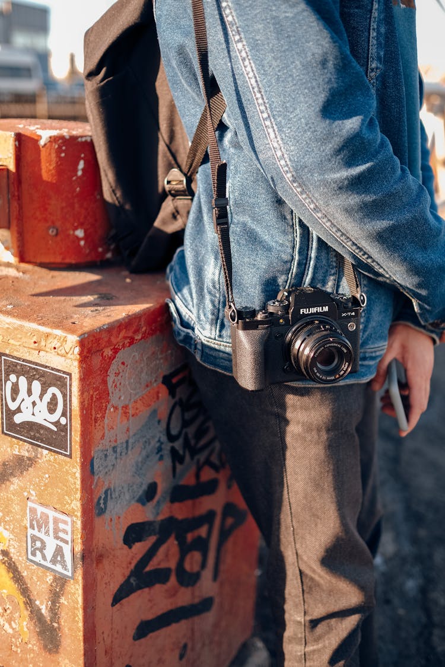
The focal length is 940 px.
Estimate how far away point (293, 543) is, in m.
1.029
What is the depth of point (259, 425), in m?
1.019
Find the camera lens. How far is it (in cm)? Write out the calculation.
Position in the image: (320, 350)
Edges: (292, 326), (346, 374)
Size in pixels = √((346 − 292)² + (374 − 326)²) = 72 px
True size ≈ 7.1 cm
Depth = focal length × true size ÷ size in pixels = 940 × 7.1 ÷ 72 = 92.7 cm
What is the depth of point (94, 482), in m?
0.997
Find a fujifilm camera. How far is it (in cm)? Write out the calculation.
Position in the image: (296, 340)
Edges: (232, 354), (359, 324)
Size in pixels = √((359 − 232)² + (354 − 324)²) = 130 px
True size ≈ 12.9 cm
Depth = focal length × true size ÷ size in pixels = 940 × 12.9 ÷ 130 = 93.3 cm
